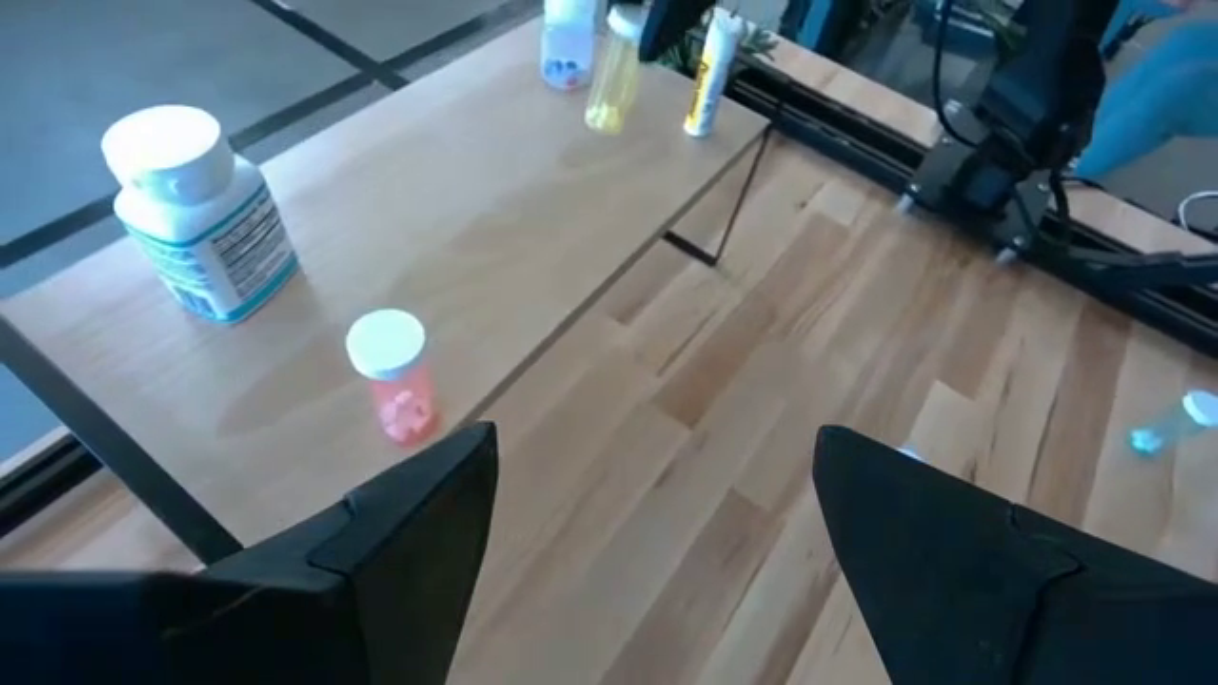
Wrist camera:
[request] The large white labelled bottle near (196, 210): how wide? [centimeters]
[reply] 5.3 centimeters
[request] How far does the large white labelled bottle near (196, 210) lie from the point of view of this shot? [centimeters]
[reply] 23.5 centimeters
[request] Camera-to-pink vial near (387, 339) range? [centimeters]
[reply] 21.3 centimeters
